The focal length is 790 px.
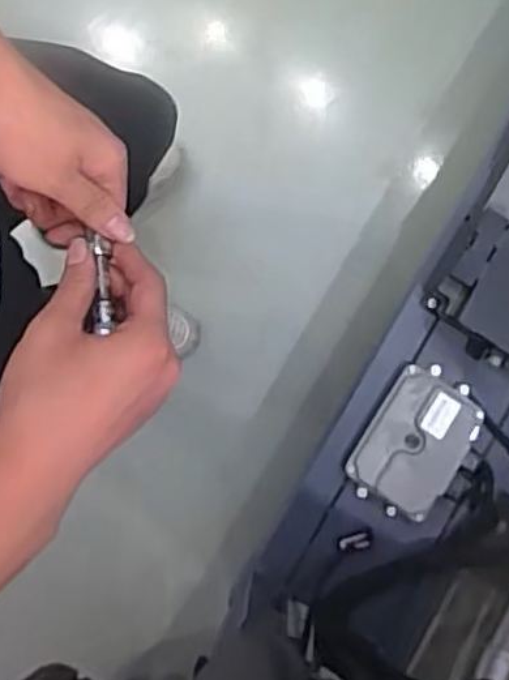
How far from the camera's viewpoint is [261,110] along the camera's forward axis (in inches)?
59.27

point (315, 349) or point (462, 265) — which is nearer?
point (462, 265)

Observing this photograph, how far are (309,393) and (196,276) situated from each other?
282mm

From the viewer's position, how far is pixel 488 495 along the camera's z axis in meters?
1.043

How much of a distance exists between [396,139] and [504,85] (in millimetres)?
234

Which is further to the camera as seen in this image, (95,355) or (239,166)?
(239,166)

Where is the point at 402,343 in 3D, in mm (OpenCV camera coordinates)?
(195, 0, 1056)

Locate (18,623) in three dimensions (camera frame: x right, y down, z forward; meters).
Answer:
(-0.388, 0.449, 1.478)

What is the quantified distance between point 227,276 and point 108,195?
3.166 feet

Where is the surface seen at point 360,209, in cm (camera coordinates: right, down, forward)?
(19.4, -24.1, 141.8)

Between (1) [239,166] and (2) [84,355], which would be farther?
(1) [239,166]

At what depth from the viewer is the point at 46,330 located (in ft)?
1.334

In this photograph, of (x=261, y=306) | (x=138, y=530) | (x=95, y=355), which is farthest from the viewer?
(x=138, y=530)

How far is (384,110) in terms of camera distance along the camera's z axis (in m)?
1.484

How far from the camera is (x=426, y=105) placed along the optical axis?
4.819 feet

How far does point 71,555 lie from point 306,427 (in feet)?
1.547

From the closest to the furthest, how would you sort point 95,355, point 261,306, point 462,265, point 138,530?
point 95,355 < point 462,265 < point 261,306 < point 138,530

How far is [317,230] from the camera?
4.627 ft

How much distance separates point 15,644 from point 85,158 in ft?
4.022

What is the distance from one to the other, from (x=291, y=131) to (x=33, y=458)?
1191 millimetres

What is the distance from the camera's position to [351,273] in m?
1.380

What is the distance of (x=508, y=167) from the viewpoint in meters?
0.975

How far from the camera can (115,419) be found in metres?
0.409
